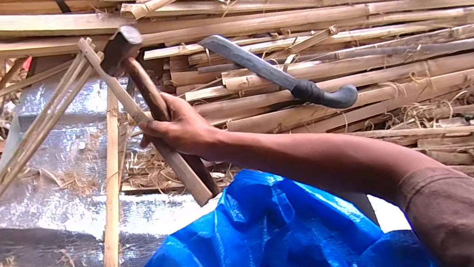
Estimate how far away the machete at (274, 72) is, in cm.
60.8
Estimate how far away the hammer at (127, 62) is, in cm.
37.9
